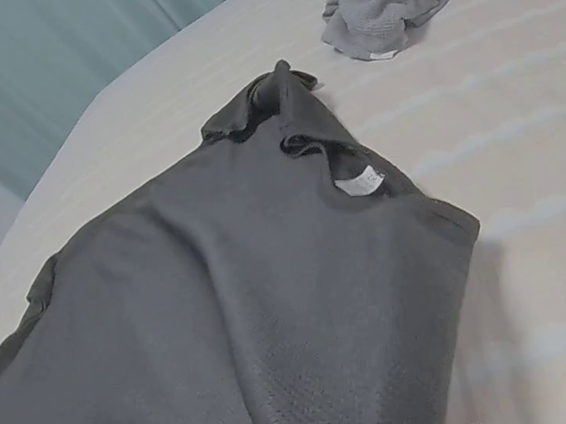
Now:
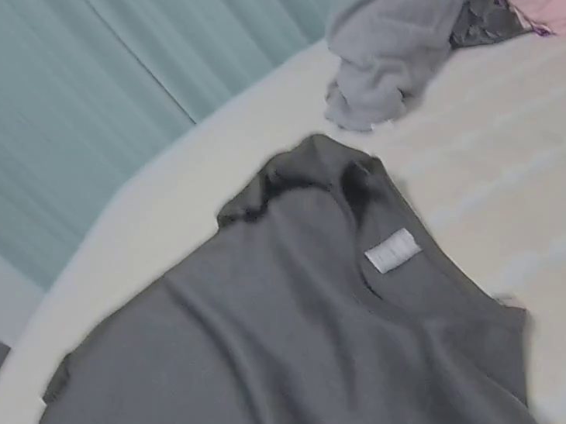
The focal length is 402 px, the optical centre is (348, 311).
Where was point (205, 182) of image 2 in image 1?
[193, 94]
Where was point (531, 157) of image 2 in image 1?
[528, 112]
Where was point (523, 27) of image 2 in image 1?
out of view
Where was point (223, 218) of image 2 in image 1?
[208, 133]
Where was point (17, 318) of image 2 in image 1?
out of view
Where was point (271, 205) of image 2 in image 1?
[258, 128]
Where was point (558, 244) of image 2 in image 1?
[542, 205]
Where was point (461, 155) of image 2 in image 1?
[459, 98]
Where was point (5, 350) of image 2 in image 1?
out of view
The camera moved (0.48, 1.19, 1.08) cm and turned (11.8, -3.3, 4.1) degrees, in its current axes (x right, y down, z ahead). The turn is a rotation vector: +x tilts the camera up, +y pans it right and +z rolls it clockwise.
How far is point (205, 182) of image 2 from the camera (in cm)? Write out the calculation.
Match in image 1: (193, 94)
Lens distortion: too large to triangulate
Estimated depth ≈ 67.0 cm
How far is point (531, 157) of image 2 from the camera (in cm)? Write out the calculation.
Match in image 1: (528, 112)
Lens distortion: too large to triangulate
Estimated depth ≈ 25.4 cm
